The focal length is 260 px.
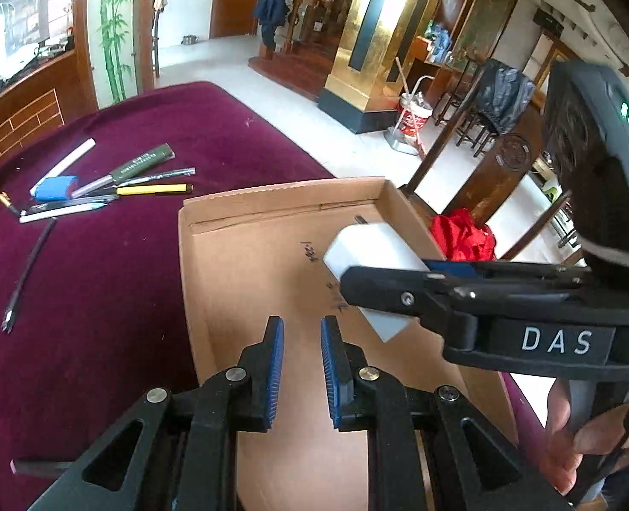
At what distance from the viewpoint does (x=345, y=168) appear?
155.8 centimetres

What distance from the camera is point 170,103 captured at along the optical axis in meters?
0.340

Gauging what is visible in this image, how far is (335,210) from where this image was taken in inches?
10.35

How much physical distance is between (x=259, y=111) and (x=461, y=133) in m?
2.274

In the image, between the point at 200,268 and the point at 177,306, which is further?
the point at 200,268

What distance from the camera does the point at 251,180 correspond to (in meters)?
0.275

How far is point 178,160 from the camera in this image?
27.0 centimetres

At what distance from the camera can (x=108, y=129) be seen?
0.278 metres

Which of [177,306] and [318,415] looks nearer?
[318,415]

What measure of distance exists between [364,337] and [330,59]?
2797 mm

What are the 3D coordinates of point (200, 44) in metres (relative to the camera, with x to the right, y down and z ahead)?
(-1.744, -3.353, 2.851)

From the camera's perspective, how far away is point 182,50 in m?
2.565

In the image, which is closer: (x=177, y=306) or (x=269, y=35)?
(x=177, y=306)

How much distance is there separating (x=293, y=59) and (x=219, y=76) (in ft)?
2.717

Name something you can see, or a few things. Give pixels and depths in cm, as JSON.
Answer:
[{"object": "maroon velvet table", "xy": [101, 281], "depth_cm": 17.4}]

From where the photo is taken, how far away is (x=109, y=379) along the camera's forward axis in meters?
0.136

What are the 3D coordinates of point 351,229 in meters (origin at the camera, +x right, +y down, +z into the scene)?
(0.019, -0.013, 0.131)

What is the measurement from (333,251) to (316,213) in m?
0.128
